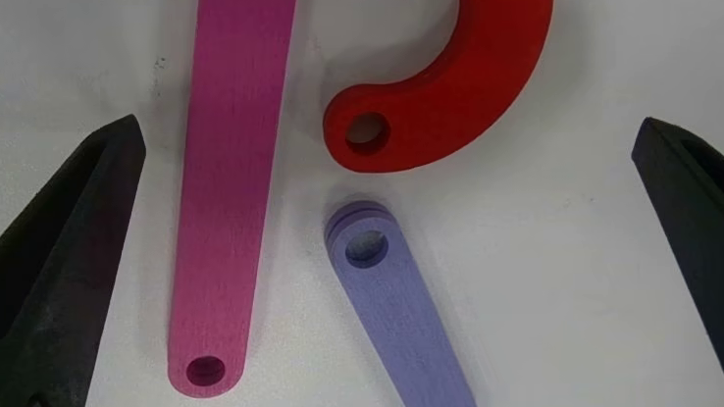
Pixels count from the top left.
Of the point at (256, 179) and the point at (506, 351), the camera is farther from the point at (506, 351).
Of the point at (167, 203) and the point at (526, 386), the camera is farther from the point at (526, 386).
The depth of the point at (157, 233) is 14.0 centimetres.
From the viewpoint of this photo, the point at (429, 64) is 13.8 centimetres away.
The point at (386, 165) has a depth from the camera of 13.9 centimetres.
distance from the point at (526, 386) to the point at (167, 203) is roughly 11.8 centimetres
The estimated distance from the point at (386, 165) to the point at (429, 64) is 2.4 centimetres.
